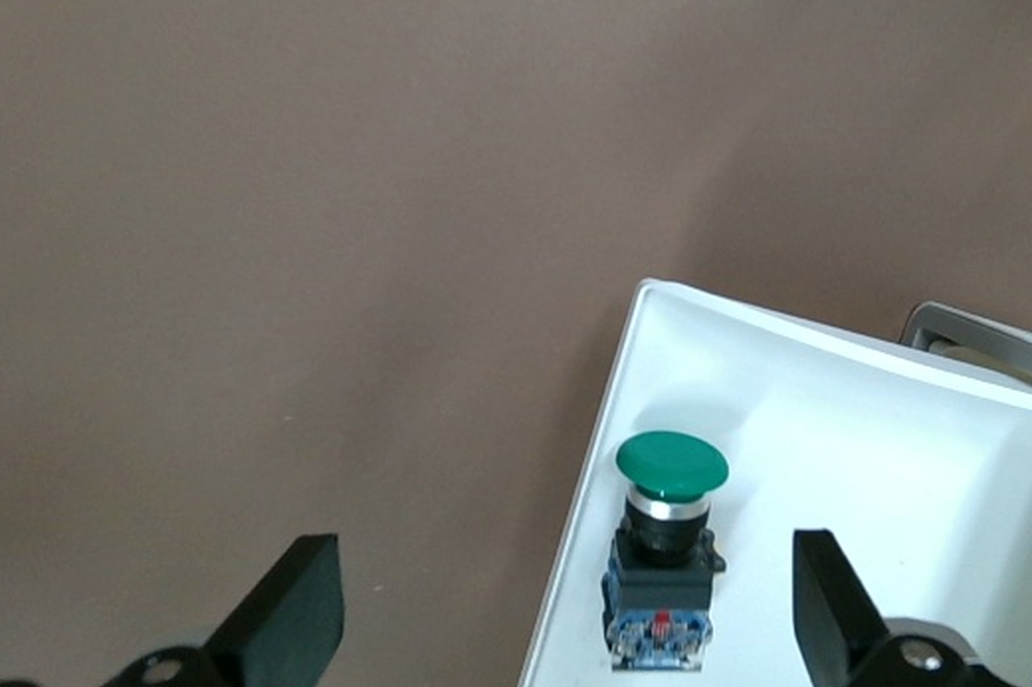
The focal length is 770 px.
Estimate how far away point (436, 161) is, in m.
0.334
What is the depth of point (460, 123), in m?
0.332
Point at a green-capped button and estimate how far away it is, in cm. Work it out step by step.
Location: (672, 466)
Edge pixels: (619, 467), (727, 467)
Apparent span = 727 - 619 = 108 px
Physical span ~ 3.7 cm
Distance from the camera = focal length * physical span / apparent span = 770 * 3.7 / 108 = 26.4 cm
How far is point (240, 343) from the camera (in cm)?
34.0
